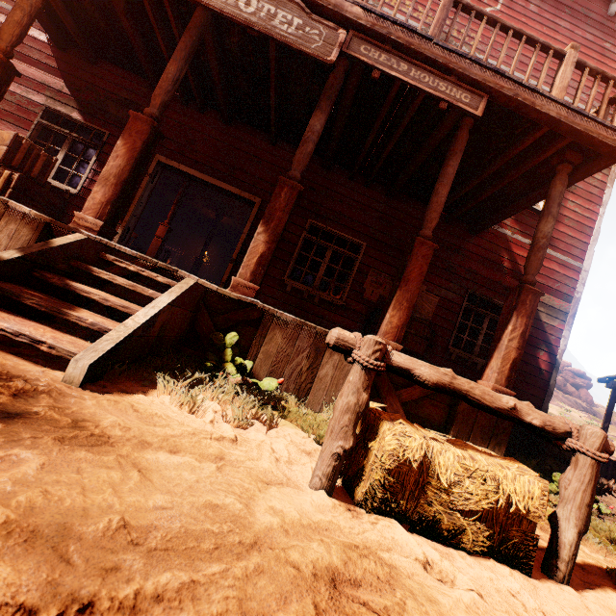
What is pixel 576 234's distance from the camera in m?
7.59

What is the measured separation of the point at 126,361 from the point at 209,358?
60.7 inches

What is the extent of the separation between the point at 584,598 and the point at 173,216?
11.2 meters

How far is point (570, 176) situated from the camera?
4793 millimetres

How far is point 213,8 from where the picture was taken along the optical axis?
359 centimetres

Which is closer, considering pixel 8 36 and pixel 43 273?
pixel 43 273

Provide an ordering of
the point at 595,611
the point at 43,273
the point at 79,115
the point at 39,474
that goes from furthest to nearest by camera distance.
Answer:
1. the point at 79,115
2. the point at 43,273
3. the point at 595,611
4. the point at 39,474

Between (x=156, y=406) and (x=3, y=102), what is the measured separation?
8500 mm

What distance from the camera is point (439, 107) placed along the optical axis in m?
3.90

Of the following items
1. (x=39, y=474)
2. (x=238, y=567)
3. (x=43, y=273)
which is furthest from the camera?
(x=43, y=273)

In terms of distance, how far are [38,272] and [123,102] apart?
6.08 metres

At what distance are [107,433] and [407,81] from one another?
4.69 metres

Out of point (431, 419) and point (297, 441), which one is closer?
point (297, 441)

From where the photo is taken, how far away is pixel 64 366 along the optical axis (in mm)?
2066

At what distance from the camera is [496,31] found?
4.18m

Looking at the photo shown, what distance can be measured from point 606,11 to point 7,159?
14496 millimetres

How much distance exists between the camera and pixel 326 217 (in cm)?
693

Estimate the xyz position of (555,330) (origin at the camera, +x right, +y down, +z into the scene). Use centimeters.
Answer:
(589, 54, 732)

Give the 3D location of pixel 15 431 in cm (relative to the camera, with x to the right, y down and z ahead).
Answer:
(-114, 48, 121)

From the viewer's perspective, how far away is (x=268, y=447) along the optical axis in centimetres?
205

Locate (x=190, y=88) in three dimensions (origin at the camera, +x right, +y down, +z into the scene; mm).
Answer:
(-2488, -4641, 6500)

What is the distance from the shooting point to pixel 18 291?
7.36 ft

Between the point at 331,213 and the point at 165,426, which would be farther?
the point at 331,213
